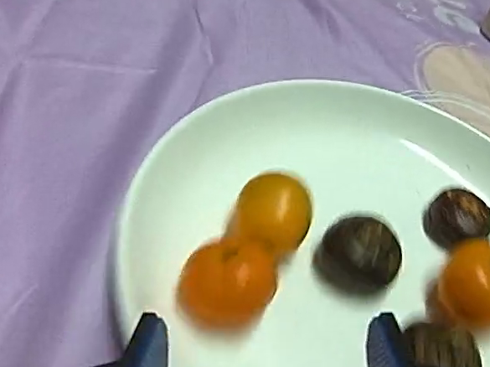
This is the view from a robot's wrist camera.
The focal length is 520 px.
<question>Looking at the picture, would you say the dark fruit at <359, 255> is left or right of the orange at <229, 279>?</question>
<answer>right</answer>
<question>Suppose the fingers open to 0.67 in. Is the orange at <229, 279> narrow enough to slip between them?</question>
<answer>no</answer>
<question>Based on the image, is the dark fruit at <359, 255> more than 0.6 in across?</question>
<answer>yes</answer>
